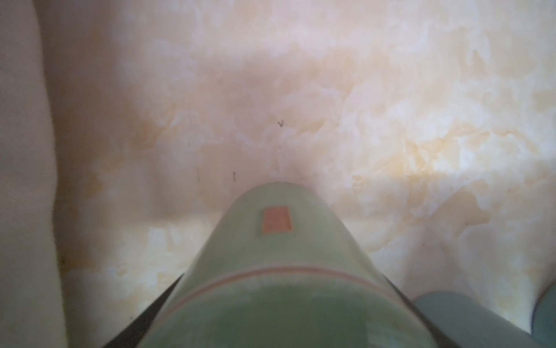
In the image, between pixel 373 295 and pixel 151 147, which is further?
pixel 151 147

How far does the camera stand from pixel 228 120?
0.462ft

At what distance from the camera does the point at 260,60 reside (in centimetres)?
14.2

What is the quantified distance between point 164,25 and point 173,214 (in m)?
0.128

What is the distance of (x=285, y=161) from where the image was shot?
141 mm

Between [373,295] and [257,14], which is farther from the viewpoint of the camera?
[257,14]

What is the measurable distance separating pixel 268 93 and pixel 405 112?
10.1 centimetres

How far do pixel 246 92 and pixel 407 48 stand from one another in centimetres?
12.3

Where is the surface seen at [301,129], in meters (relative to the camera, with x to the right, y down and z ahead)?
(0.015, -0.028, 0.142)

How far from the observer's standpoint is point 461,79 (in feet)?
0.475

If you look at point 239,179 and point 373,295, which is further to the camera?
point 239,179

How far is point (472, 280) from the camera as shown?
0.143m

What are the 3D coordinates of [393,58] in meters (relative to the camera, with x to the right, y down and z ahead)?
(0.083, -0.078, 0.144)

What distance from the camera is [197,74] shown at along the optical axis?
141mm

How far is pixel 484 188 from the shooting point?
144 mm

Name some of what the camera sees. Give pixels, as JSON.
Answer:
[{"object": "green canister", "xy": [277, 241]}]

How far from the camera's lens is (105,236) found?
136mm

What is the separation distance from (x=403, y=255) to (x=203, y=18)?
21.7 centimetres
